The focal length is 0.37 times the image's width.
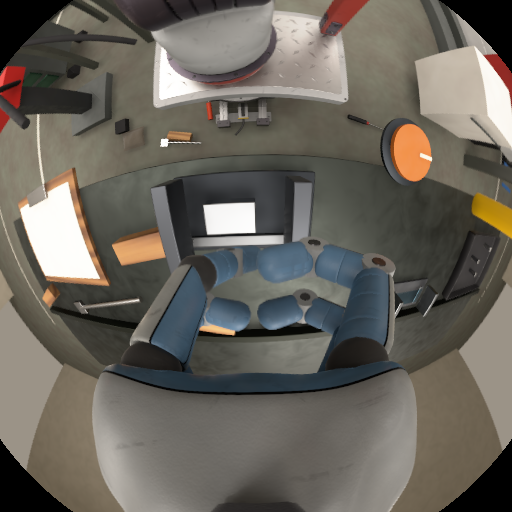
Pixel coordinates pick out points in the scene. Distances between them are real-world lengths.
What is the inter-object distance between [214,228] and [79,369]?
286.36 inches

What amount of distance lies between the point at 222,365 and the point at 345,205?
60.6cm

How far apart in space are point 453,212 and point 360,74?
113.3cm

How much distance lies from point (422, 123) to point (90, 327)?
92.04 inches

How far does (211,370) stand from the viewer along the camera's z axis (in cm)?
59.8

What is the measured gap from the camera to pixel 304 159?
0.879 ft

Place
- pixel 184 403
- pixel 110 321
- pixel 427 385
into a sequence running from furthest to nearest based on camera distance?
1. pixel 427 385
2. pixel 110 321
3. pixel 184 403

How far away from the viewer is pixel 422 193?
284 millimetres

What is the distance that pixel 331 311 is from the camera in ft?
0.326

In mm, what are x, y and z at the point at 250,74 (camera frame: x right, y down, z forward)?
(-9, -292, 206)

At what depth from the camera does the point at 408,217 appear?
0.314m

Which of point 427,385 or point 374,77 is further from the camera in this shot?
point 427,385

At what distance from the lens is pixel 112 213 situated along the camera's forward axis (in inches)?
11.80

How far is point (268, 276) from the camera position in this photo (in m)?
0.086

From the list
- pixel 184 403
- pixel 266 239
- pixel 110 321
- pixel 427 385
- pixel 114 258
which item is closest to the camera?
pixel 184 403

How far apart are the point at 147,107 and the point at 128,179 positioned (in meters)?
1.053

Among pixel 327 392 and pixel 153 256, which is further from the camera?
pixel 153 256

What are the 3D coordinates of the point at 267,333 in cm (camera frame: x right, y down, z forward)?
(2.9, 19.5, 44.9)

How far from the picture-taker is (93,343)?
0.572 metres

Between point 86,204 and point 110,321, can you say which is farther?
point 110,321

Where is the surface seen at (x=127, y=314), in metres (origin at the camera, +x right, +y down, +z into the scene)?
(-0.375, 0.171, 0.447)

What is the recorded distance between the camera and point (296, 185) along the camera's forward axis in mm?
192

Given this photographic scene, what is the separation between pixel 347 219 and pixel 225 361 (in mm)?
552
